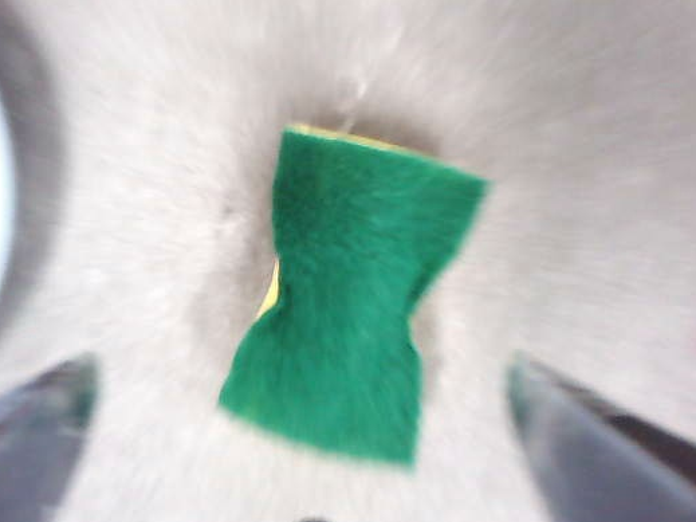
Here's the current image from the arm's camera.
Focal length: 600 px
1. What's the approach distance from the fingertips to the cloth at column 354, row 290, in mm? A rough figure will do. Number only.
55
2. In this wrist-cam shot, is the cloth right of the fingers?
Yes.
